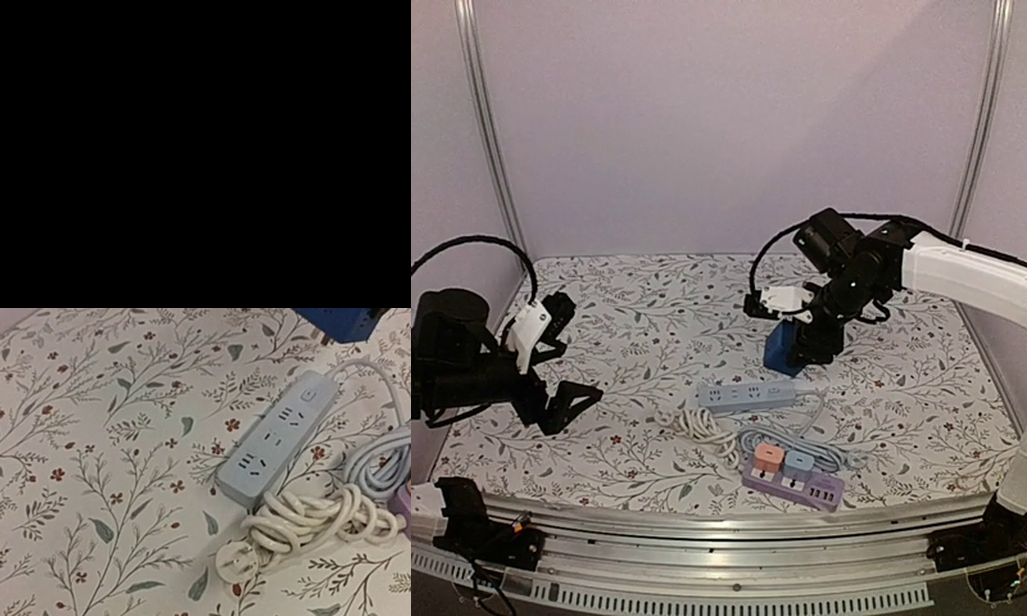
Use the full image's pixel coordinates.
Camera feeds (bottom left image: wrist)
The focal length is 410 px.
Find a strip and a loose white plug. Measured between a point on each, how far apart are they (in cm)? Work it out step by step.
Strip: at (275, 439), depth ≈ 39.0 cm
Loose white plug: at (240, 561), depth ≈ 30.7 cm
Offset across the image ≈ 10.8 cm
Depth offset = 39.0 - 30.7 = 8.3 cm
Straight-line distance = sqrt(offset across the image^2 + depth offset^2) = sqrt(10.8^2 + 8.3^2) = 13.6 cm
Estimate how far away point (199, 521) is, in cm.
38.1
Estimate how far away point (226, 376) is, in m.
0.479
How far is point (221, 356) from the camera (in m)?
0.501
